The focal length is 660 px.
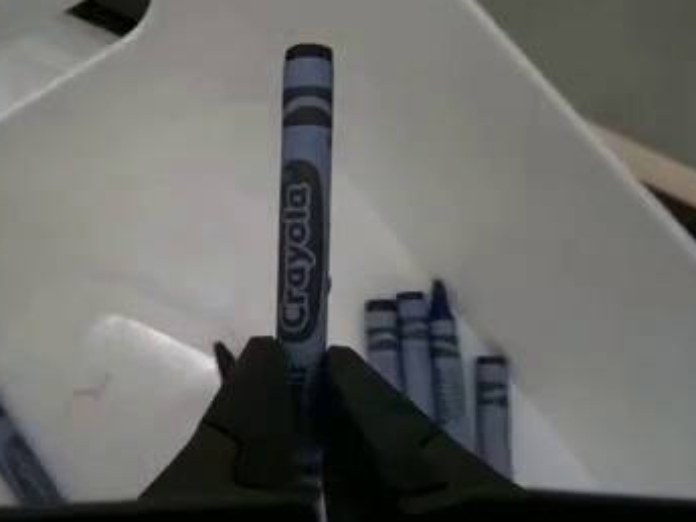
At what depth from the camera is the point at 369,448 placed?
2.81 inches

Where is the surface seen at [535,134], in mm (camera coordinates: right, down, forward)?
(43, -30, 164)

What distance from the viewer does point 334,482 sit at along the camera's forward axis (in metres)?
0.09

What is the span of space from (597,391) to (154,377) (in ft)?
0.40

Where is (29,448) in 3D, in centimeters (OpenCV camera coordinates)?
(-8.3, 4.9, 15.9)

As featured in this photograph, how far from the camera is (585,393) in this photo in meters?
0.20

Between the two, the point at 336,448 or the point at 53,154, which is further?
the point at 53,154

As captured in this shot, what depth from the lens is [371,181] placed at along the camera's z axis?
204 mm

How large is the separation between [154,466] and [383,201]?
10.2cm

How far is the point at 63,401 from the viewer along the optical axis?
17.2cm

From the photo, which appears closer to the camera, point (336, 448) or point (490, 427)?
point (336, 448)

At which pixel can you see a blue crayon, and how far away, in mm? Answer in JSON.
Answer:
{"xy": [300, 183], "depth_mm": 99}

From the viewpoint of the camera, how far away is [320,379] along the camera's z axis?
9.3cm

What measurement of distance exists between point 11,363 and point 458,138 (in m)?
0.14

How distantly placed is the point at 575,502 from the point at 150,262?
16.3 centimetres

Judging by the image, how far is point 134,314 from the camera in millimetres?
182

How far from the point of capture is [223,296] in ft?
0.61
